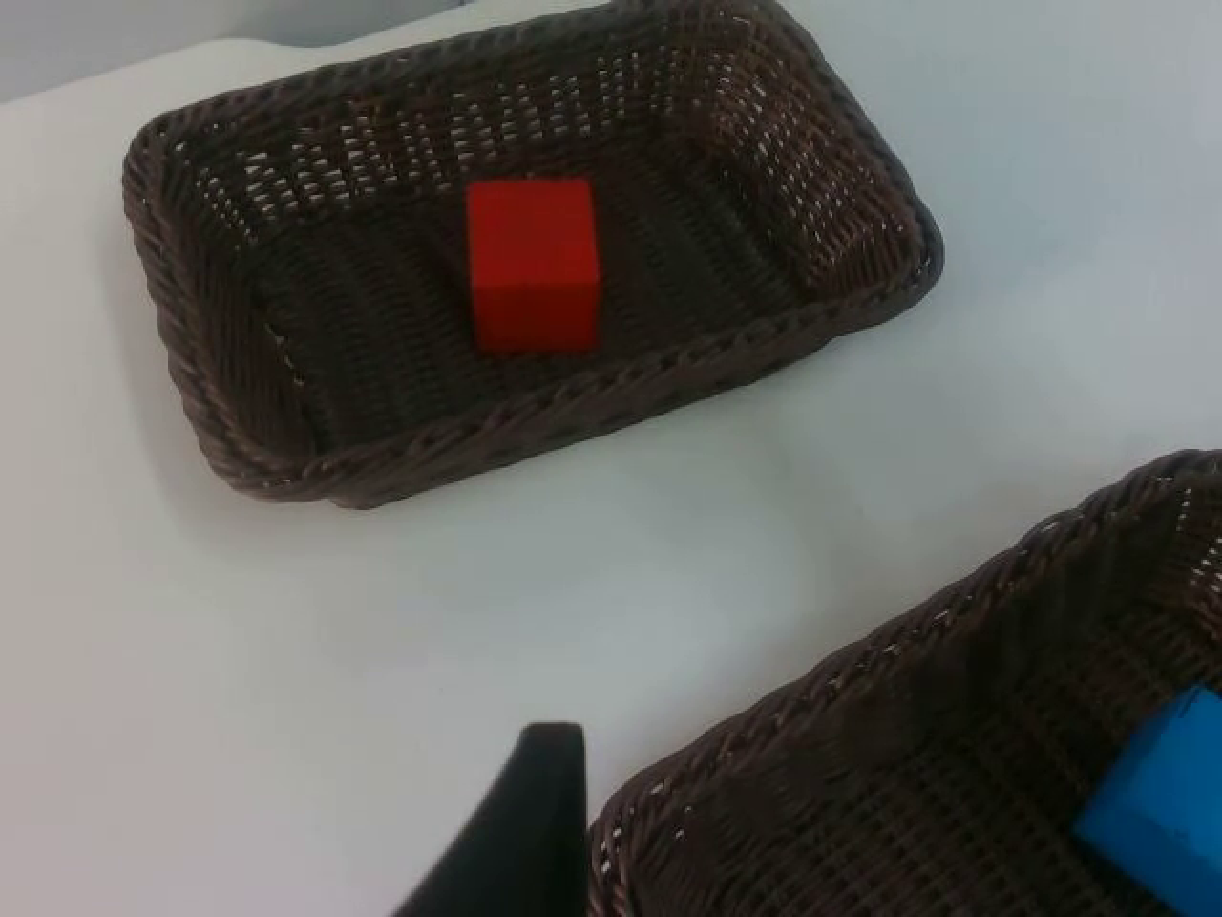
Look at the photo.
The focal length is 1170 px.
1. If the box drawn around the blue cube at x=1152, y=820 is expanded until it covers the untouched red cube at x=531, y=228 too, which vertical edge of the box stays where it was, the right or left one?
right
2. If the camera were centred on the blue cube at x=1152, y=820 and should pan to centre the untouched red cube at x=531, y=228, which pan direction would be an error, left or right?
right
